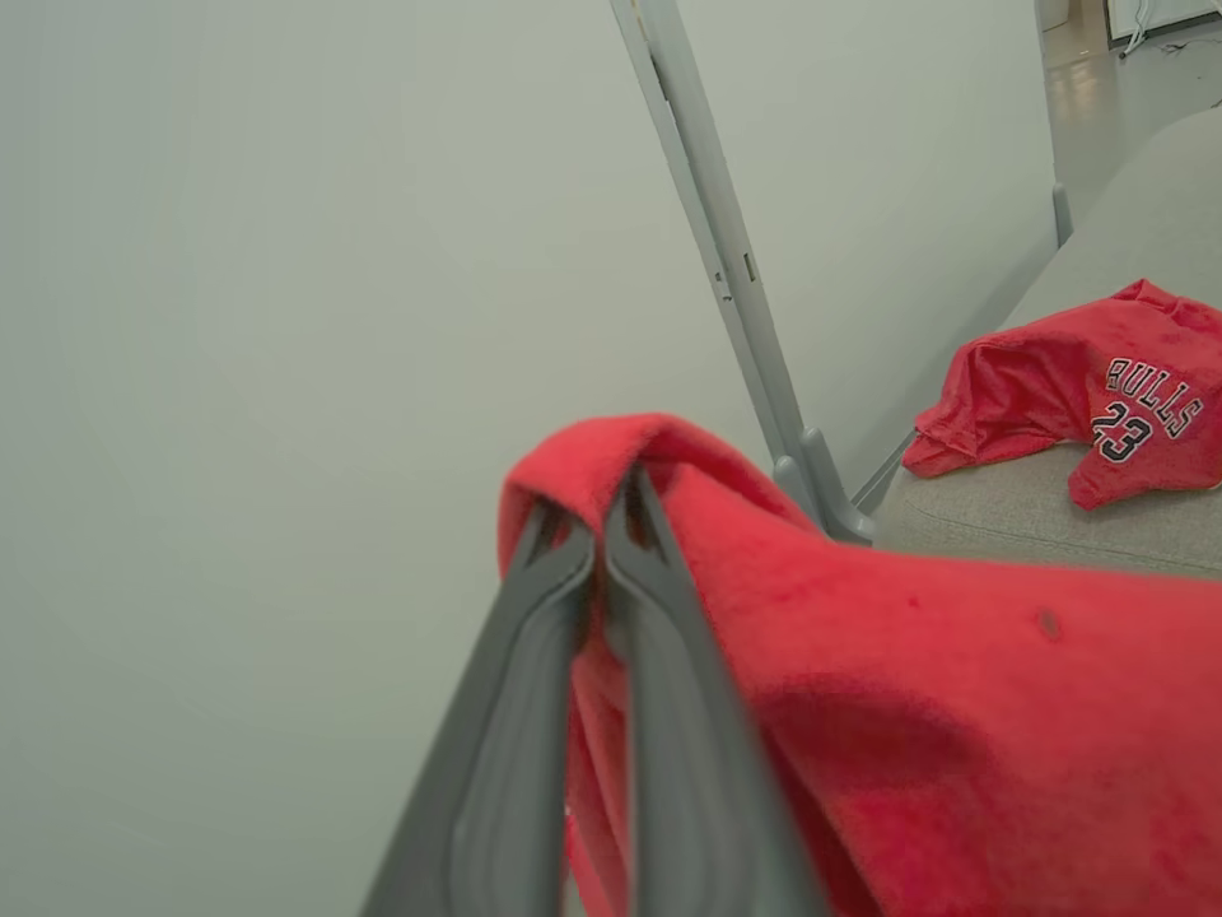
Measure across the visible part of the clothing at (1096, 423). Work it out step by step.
Actual span ≈ 14.9 cm
Endpoints: (1080, 505), (1122, 291)
Apparent span = √((1122 − 1080)² + (505 − 291)²) = 218 px
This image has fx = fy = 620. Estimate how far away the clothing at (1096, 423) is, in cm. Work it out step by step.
Depth = focal length × actual span / apparent span = 620 × 14.9 / 218 = 42.4 cm
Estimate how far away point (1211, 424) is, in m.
0.371
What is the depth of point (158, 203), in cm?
39.5
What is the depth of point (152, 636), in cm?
42.6
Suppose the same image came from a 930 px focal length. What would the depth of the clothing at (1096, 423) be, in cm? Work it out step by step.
Depth = focal length × actual span / apparent span = 930 × 14.9 / 218 = 63.6 cm
